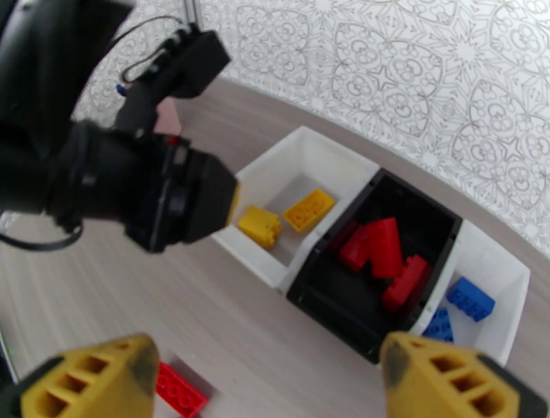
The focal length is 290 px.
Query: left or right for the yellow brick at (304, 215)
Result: right
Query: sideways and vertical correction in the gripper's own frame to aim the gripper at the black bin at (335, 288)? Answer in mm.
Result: 70 right / 137 down
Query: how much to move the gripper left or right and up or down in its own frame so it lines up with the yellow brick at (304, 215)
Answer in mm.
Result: 38 right / 83 down
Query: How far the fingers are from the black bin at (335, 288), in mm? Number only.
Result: 238
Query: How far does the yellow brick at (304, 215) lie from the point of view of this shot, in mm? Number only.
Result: 356
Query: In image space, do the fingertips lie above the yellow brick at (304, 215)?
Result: no
